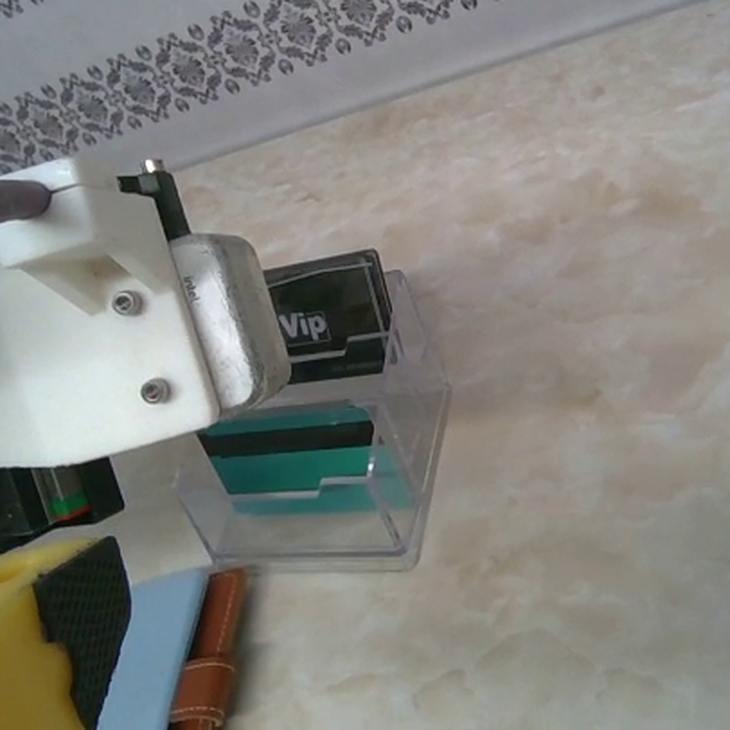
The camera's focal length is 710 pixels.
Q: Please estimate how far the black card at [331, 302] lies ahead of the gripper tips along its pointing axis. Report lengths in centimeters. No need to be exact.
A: About 23 centimeters along the axis.
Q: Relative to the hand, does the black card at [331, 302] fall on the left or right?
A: Left!
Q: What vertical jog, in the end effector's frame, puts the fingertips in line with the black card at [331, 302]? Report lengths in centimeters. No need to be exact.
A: Go 7 centimeters down.
